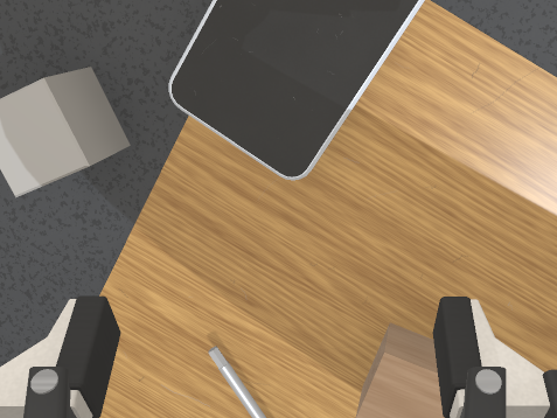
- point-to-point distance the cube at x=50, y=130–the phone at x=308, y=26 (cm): 11.7
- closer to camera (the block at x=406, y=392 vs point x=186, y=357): block at x=406, y=392
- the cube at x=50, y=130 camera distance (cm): 29.1
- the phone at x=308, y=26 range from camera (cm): 28.1
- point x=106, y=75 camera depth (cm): 32.1
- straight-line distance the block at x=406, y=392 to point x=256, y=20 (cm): 17.8
